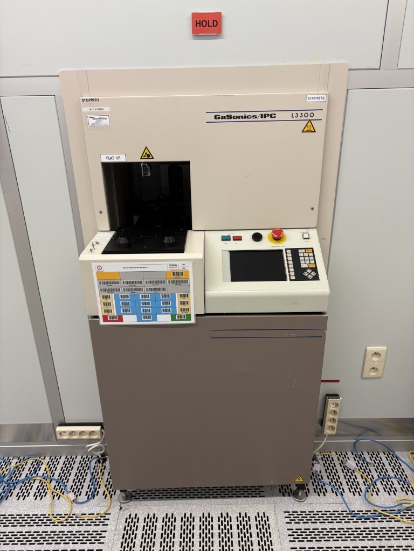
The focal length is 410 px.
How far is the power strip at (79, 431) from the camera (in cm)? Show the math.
Edges: (55, 431), (103, 431)
True size ~ 21.0 cm
Apparent size = 103 - 55 = 48 px
Depth = focal length * true size / apparent size = 410 * 21.0 / 48 = 179.4 cm
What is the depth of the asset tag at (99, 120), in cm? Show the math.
Edges: (87, 121), (110, 120)
True size ~ 7.2 cm
Apparent size = sqrt((110 - 87)**2 + (121 - 120)**2) = 23 px
Depth = focal length * true size / apparent size = 410 * 7.2 / 23 = 128.3 cm
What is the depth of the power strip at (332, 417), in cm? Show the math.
Edges: (334, 394), (328, 435)
True size ~ 17.8 cm
Apparent size = sqrt((334 - 328)**2 + (435 - 394)**2) = 41 px
Depth = focal length * true size / apparent size = 410 * 17.8 / 41 = 178.0 cm
